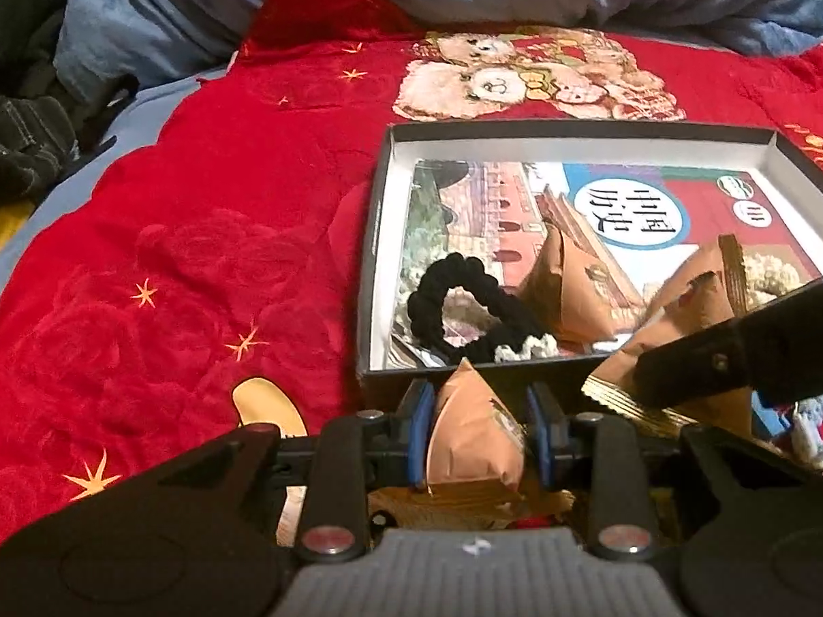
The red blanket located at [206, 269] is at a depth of 25.7 centimetres.
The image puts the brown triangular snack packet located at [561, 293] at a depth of 21.7 centimetres.
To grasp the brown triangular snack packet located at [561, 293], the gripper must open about 4.7 centimetres.
